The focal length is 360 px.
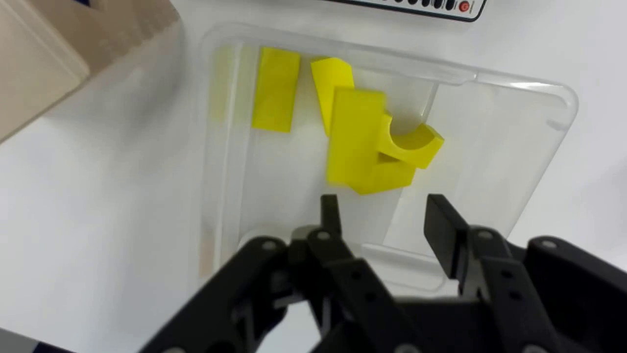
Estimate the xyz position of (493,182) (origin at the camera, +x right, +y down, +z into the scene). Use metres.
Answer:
(0.163, 0.004, 0.333)

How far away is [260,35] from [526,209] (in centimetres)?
30.1

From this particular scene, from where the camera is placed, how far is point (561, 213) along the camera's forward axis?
14.40 inches

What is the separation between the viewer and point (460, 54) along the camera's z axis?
0.276 metres

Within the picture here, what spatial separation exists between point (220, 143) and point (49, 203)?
16.6 cm

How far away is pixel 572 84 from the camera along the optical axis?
292 mm

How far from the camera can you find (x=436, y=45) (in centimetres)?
27.0

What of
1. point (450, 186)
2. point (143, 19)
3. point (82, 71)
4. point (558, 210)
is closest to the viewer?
point (82, 71)

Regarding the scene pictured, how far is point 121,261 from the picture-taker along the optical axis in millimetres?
361

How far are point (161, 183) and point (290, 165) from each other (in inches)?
4.50

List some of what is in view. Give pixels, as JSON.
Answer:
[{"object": "clear plastic lunchbox", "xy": [289, 191]}]

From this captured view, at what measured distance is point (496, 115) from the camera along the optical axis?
301mm

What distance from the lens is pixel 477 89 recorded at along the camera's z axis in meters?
0.290

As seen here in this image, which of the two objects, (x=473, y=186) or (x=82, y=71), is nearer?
(x=82, y=71)

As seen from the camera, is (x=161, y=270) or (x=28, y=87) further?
(x=161, y=270)

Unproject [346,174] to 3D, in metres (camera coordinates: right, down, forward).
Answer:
(0.024, -0.003, 0.288)

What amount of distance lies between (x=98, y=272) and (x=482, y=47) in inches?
16.12

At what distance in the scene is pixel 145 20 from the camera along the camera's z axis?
19.4 cm
